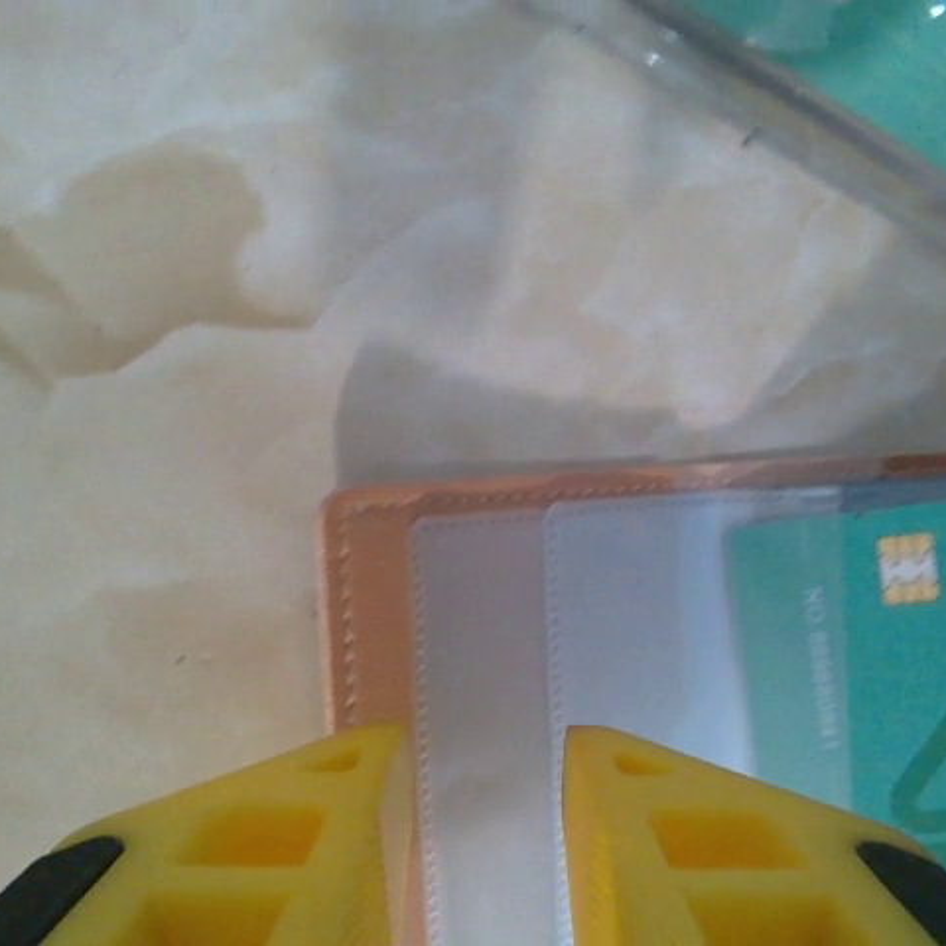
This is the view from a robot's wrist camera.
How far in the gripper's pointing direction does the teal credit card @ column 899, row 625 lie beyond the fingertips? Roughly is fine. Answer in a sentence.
The teal credit card @ column 899, row 625 lies ahead of the gripper tips, along the gripper axis, by 33 mm.
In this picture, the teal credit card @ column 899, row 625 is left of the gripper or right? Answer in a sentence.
Relative to my fingers, the teal credit card @ column 899, row 625 is on my right.
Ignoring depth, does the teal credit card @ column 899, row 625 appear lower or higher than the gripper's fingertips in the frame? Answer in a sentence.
In the frame, the teal credit card @ column 899, row 625 appears higher than the gripper's fingertips.
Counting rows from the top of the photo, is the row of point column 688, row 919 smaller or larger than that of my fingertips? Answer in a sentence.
The row number is larger for point column 688, row 919.
